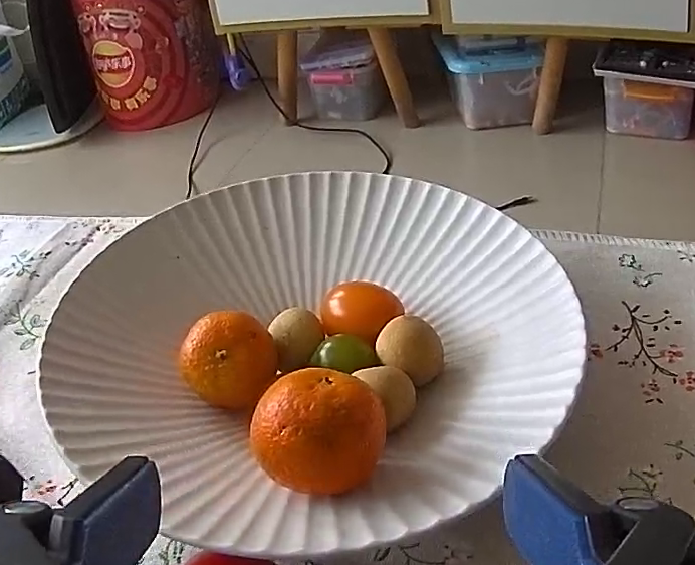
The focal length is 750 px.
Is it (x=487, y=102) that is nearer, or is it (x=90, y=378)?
(x=90, y=378)

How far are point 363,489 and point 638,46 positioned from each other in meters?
1.031

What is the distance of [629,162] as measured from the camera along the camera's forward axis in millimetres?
1057

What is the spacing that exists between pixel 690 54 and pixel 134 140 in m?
0.989

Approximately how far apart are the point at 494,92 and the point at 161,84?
0.620 meters

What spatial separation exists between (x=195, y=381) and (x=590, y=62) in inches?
41.66

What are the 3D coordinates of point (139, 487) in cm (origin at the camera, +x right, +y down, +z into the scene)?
(-3.4, 3.3, 11.5)

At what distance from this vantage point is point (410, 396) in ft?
0.848

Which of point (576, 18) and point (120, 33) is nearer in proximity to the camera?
point (576, 18)

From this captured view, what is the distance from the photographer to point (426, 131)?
121.7 centimetres

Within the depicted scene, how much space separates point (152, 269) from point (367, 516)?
161 mm

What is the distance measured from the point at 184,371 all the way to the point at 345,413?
0.081m

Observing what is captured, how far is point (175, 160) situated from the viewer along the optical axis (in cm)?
126.7

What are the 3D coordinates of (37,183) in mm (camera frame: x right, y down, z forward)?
(-576, -186, 1303)

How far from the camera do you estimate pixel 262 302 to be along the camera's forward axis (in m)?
0.332

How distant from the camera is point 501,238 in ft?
1.039

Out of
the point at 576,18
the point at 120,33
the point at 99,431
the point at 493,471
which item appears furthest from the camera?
the point at 120,33

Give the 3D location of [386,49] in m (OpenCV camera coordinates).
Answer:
(0.063, -0.372, 1.157)

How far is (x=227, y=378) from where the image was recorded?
270 millimetres

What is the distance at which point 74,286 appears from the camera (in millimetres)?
302

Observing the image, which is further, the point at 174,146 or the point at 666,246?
the point at 174,146

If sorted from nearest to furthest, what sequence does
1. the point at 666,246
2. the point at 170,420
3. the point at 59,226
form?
the point at 170,420 → the point at 666,246 → the point at 59,226

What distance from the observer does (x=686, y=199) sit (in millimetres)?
962
